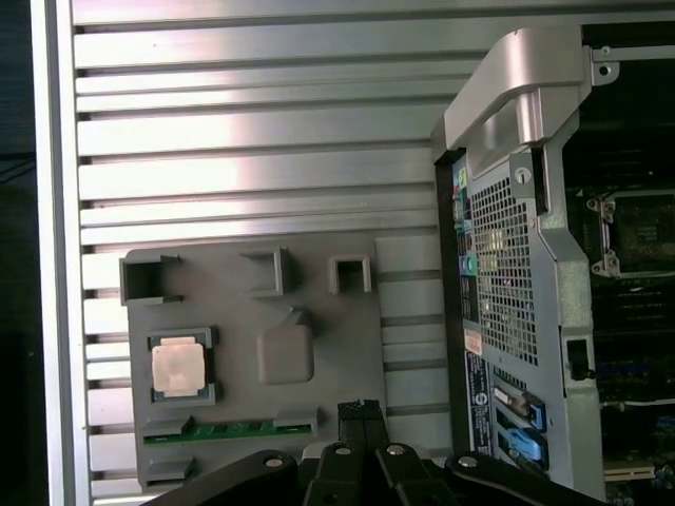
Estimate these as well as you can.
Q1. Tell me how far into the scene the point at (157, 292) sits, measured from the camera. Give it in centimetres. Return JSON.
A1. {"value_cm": 36.4}

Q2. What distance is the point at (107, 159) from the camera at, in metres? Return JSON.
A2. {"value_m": 0.375}

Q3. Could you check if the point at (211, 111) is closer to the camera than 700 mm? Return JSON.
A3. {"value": true}

